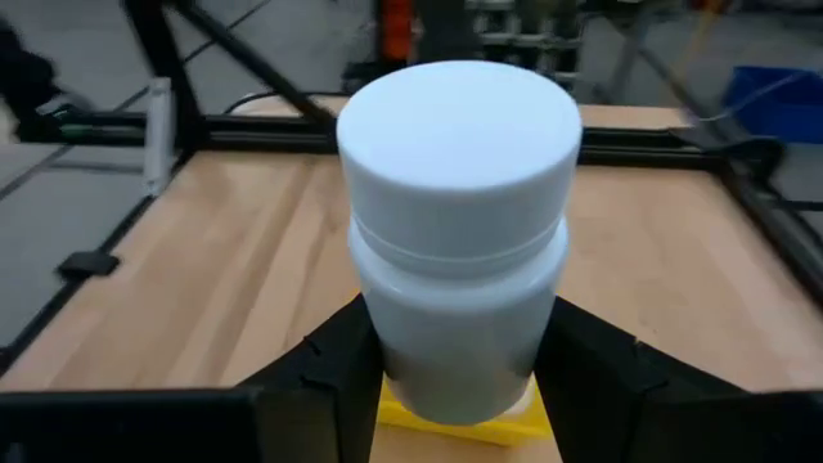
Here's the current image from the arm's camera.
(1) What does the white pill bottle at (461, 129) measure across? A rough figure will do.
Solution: 4 cm.
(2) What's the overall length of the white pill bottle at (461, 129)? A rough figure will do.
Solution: 8 cm.
